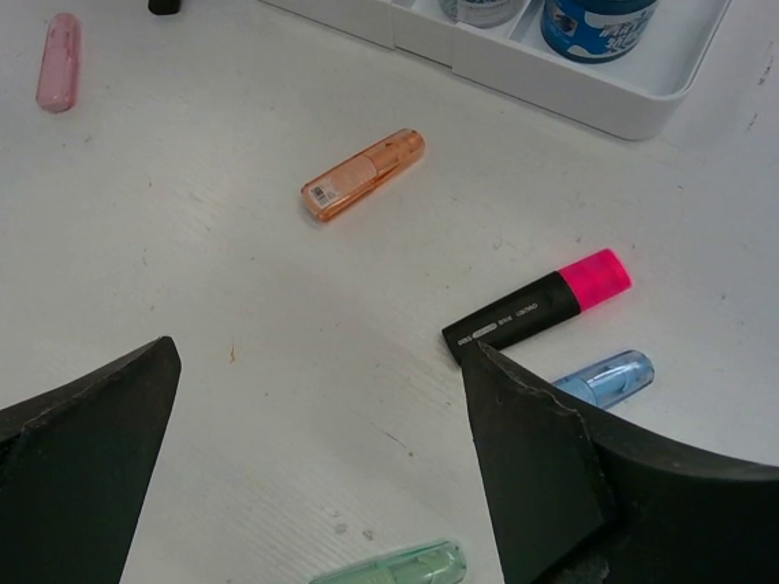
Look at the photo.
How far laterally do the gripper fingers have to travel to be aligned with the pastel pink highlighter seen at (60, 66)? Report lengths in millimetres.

Approximately 206 millimetres to the left.

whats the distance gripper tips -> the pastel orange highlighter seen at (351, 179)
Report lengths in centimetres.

Something like 20 centimetres.

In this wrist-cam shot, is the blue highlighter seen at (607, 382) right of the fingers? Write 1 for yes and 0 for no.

1

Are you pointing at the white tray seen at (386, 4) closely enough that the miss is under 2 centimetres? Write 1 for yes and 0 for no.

0

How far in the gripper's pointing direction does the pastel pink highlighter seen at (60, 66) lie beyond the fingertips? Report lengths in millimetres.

That'd be 300 millimetres.

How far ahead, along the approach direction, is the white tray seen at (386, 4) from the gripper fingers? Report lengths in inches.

It's 11 inches.

